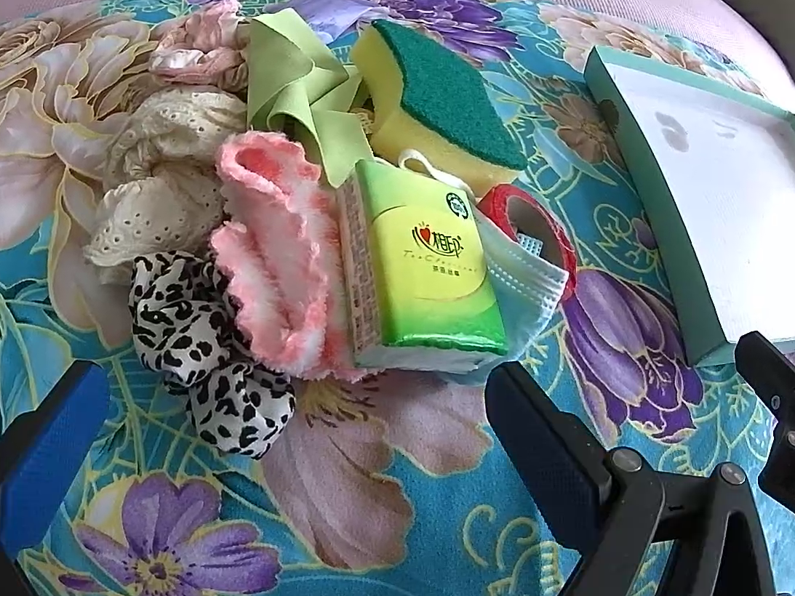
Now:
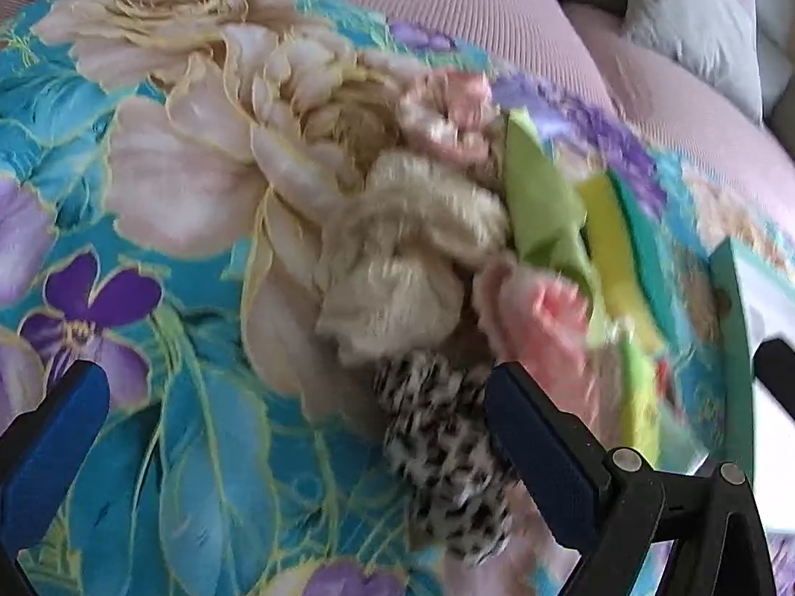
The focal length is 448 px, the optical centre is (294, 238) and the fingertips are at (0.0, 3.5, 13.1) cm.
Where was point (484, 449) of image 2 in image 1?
[207, 323]
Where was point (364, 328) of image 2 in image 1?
[97, 246]
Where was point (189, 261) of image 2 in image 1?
[9, 249]
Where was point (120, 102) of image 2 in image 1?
out of view
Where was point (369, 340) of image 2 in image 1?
[105, 255]
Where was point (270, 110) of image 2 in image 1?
[69, 107]
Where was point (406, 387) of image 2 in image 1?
[134, 284]
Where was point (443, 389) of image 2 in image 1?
[167, 276]
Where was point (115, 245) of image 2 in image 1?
out of view
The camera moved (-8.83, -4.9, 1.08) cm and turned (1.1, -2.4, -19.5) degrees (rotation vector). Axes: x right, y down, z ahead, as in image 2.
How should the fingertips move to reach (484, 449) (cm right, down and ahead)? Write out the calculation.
In image 1: (207, 323)
Lens distortion: too large to triangulate
Estimated depth ≈ 12.1 cm
Right of the camera ≈ 6.0 cm
Down from the camera ≈ 6.7 cm
From the fingertips = (right, down, depth) - fingertips = (6.0, 6.7, 12.1) - (0.0, 3.5, 13.1) = (6.0, 3.2, -1.0) cm
Would the fingertips close on that exact spot? no
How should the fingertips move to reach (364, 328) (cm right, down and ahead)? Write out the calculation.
In image 1: (97, 246)
Lens distortion: small
With the camera's turn undone = (97, 246) rotated by (-1.1, 2.4, 19.5) degrees = (126, 192)
Disparity in x = 126 - 364 = -238 px
Pixels from centre = 126 - 294 = -168 px
Depth = (focal length × move right - pixels from centre × move ahead) / disparity = (448 × (-8.83) - (-168) × 1.08) / (-238) = (-3955.84 - (-181.44)) / (-238) = -3774.4 / (-238) = 15.9 cm
Right of the camera = (x - centre x) × depth / focal length = (364 - 294) × 15.9 / 448 = 2.5 cm
Down from the camera = (y - centre y) × depth / focal length = (328 - 238) × 15.9 / 448 = 3.2 cm
From the fingertips = (right, down, depth) - fingertips = (2.5, 3.2, 15.9) - (0.0, 3.5, 13.1) = (2.5, -0.3, 2.8) cm
Would the fingertips close on that exact spot? no
